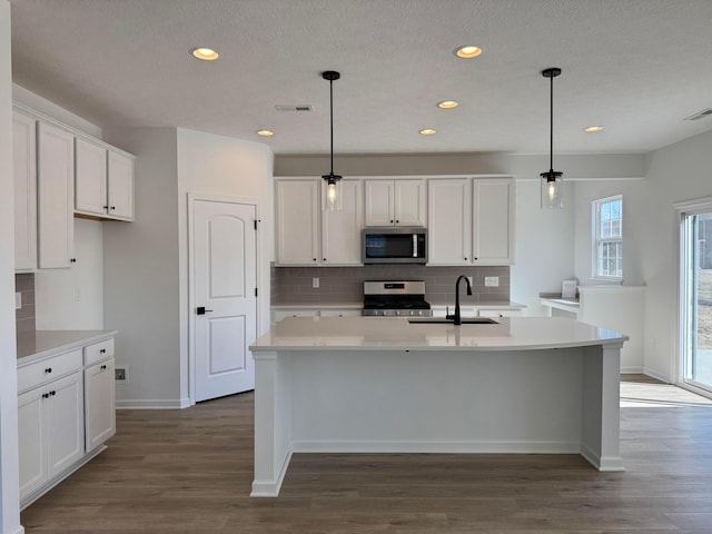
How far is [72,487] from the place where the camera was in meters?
2.70

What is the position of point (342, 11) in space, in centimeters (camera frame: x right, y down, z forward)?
(-7, -124, 221)

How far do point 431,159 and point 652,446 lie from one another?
137 inches

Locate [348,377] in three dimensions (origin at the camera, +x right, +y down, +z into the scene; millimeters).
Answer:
(-50, 761, 3131)

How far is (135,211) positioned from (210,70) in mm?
1805

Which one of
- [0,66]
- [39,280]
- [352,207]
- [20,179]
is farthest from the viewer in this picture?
[352,207]

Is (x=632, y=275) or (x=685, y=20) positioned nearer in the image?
(x=685, y=20)

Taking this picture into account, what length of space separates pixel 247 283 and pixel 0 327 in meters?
2.66

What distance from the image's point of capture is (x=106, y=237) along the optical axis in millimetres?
4125

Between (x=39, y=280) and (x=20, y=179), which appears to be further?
(x=39, y=280)

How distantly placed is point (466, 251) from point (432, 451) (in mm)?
2584

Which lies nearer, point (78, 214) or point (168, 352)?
point (78, 214)

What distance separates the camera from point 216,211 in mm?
4418

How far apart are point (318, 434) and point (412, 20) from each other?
261 cm

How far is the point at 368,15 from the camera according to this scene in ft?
7.35

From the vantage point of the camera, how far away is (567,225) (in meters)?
6.84

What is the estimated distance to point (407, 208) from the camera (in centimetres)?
515

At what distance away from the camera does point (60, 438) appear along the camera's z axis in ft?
8.83

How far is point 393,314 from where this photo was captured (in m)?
4.88

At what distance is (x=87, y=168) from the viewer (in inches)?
134

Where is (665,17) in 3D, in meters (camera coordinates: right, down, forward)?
(1.53, -1.24, 2.26)

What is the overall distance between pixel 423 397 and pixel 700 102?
312 centimetres

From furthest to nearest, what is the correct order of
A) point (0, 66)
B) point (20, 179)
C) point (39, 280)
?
point (39, 280) → point (20, 179) → point (0, 66)
